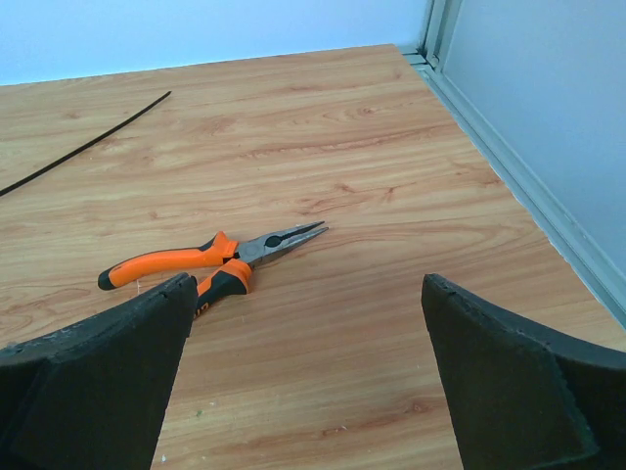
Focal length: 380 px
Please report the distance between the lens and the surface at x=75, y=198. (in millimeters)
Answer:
327 millimeters.
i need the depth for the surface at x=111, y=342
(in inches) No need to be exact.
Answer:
3 inches.
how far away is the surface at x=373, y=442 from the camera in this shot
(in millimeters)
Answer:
202 millimeters.
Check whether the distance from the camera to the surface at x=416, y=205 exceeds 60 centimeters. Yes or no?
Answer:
No.
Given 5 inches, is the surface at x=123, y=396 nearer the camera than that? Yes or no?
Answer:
Yes.
